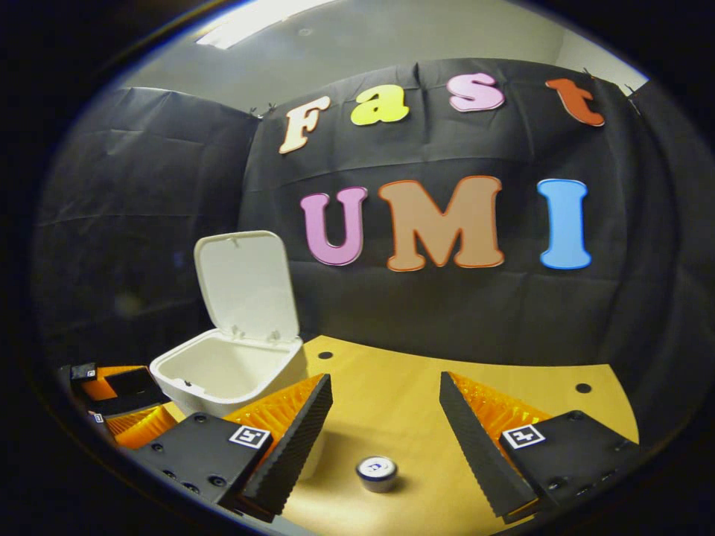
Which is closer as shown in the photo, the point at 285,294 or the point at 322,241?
the point at 285,294

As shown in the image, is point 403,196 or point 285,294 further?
point 403,196

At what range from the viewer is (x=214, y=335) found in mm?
336

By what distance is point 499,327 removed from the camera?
1.964 ft

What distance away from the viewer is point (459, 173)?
0.625 metres

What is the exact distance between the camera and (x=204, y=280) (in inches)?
12.98

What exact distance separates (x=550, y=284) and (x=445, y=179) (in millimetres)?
452

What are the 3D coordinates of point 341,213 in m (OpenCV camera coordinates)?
(-0.057, -0.217, 0.831)

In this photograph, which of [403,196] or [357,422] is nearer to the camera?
[357,422]

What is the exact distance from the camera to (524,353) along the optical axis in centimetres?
55.4

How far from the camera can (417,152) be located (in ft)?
2.248

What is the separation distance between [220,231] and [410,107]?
100.1 cm

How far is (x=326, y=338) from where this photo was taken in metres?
0.940

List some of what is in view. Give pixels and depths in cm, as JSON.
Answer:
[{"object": "can", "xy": [377, 473], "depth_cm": 23.7}, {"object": "bin", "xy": [232, 372], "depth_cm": 33.2}, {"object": "table", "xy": [508, 380], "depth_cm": 50.3}]

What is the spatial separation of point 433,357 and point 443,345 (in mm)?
65

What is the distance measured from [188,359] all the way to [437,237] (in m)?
0.678

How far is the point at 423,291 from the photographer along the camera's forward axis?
0.717m

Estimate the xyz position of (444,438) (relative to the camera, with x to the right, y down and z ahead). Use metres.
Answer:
(0.164, 0.377, 0.347)
